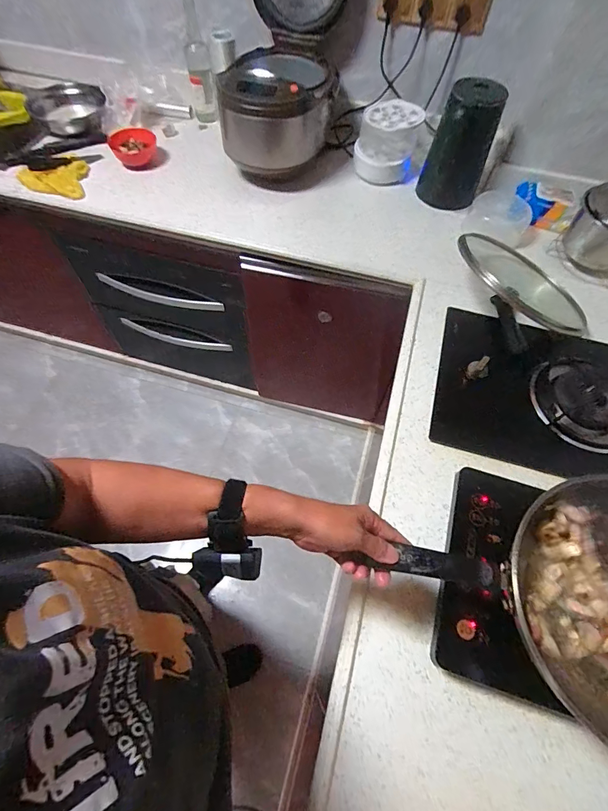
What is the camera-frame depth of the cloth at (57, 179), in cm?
100.4
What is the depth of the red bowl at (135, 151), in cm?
105.3
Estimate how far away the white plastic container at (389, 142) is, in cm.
104.3
